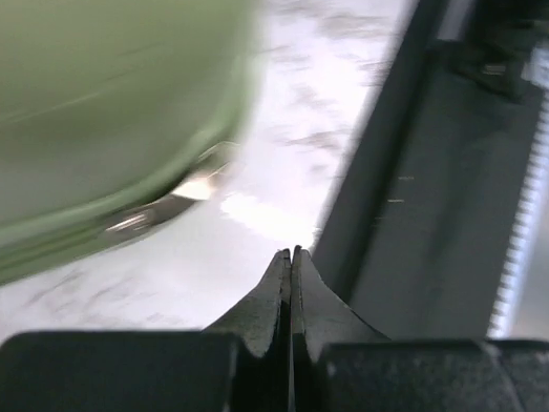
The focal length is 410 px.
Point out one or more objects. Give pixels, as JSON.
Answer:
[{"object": "shell", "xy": [81, 91]}]

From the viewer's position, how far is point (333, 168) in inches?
11.79

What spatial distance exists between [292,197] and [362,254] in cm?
6.6

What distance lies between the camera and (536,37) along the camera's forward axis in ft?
1.141

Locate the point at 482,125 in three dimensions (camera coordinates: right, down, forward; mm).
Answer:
(172, -66, 330)

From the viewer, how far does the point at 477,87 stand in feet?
1.103

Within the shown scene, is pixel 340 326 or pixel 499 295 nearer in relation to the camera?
pixel 340 326

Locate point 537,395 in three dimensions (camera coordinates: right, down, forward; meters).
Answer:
(0.020, 0.015, 0.030)

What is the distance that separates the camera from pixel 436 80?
1.087 feet

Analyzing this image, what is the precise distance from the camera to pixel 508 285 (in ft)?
1.012

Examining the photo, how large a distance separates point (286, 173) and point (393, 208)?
8.4cm

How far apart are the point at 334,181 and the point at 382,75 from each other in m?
0.099

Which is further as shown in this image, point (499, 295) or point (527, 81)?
point (527, 81)

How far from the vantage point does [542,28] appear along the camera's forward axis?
0.351 meters

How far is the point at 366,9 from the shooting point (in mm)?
331

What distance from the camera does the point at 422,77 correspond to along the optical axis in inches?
13.17

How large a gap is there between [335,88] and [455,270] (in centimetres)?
16.4

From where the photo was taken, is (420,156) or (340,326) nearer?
(340,326)
